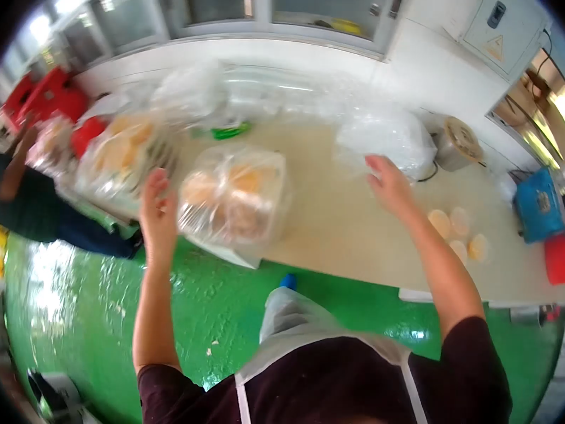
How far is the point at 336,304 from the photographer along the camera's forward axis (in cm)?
114.3

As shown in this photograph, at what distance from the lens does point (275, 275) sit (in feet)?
4.378

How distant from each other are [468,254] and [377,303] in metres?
0.753

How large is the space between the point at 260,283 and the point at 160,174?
1087 millimetres

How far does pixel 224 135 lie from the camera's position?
25.70 inches

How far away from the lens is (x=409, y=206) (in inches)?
12.49

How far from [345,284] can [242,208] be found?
92.7 centimetres

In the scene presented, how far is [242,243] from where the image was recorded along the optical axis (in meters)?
0.478

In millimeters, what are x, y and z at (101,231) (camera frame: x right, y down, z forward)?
(-1504, 140, 1327)

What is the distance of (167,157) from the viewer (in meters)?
0.572

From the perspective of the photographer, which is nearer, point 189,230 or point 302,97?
point 189,230

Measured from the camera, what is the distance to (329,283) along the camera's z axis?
1.145 m

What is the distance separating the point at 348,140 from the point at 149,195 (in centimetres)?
52.4

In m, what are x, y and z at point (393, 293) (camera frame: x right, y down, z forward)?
(0.699, 0.514, 1.174)

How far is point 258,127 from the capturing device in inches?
25.01

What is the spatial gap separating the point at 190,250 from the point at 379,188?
1269 mm

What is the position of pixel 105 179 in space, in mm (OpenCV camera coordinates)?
(-450, -87, 410)

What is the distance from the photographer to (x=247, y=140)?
65.4cm

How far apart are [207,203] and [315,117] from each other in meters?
0.397
